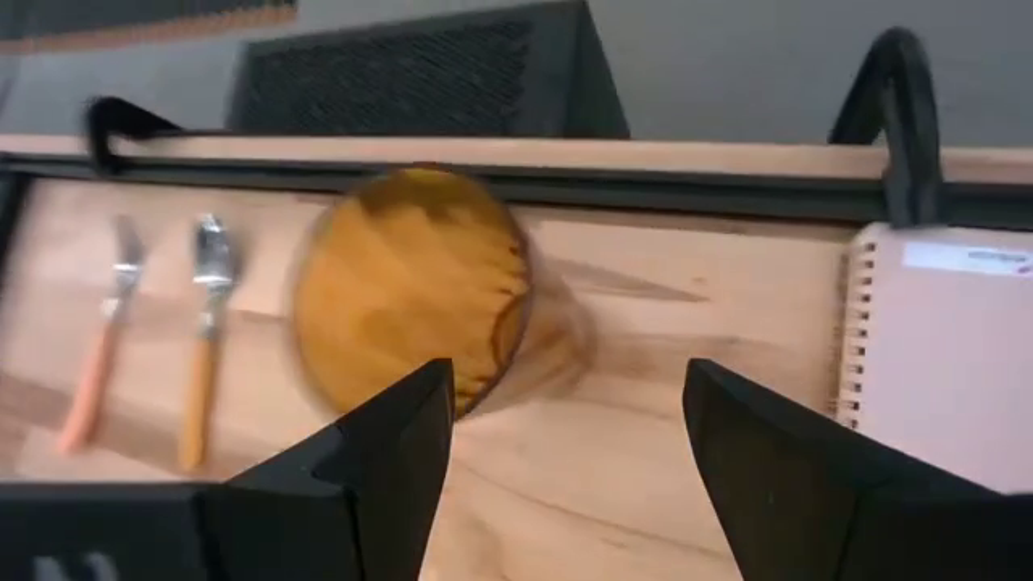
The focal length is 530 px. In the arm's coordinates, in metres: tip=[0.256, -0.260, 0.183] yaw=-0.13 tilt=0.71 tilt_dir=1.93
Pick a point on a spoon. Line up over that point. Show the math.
Spoon: pixel (213, 247)
Spot straight below the gripper: (678, 413)
Offset right in the picture ≈ -0.334 m
Offset up in the picture ≈ 0.127 m
Picture right, in the arm's axes = (cos(yaw), sin(yaw)) = (cos(-0.13), sin(-0.13)) = (0.992, -0.130)
Picture up, in the arm's axes = (-sin(yaw), cos(yaw)) = (0.130, 0.992)
Move = offset right × picture right + offset up × picture up = -0.334 × (0.992, -0.130) + 0.127 × (0.130, 0.992) = (-0.315, 0.169) m
Target = tip + move = (0.256, -0.260) + (-0.315, 0.169) = (-0.059, -0.091) m
Length of the move = √((-0.315)² + 0.169²) = 0.357 m
Lined up already (within 0.02 m)? 0.357 ≥ 0.02, so no
